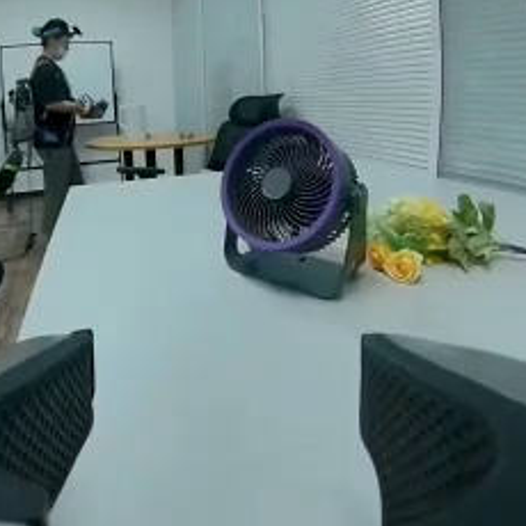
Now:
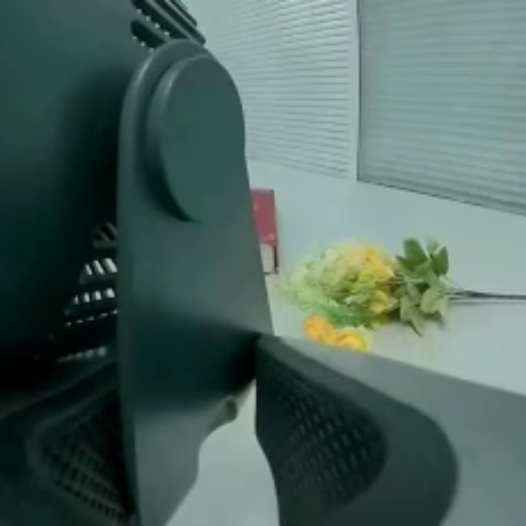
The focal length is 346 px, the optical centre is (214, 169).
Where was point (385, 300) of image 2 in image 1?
[438, 241]
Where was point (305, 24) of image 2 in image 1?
[393, 31]
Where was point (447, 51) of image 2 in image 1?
[520, 54]
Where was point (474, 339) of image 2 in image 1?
[516, 286]
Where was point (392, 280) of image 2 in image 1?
[445, 226]
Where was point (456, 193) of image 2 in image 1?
out of view
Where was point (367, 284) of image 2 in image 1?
[423, 226]
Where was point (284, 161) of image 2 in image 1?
[371, 159]
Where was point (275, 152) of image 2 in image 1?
[363, 150]
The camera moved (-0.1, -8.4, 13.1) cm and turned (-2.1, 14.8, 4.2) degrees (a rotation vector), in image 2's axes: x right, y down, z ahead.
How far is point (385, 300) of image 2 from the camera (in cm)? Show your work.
Same point in image 1: (438, 241)
Lens distortion: too large to triangulate
Depth by eye ≈ 35.3 cm
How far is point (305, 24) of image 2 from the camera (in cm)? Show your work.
Same point in image 1: (393, 31)
Lens distortion: too large to triangulate
Depth by eye ≈ 99.3 cm
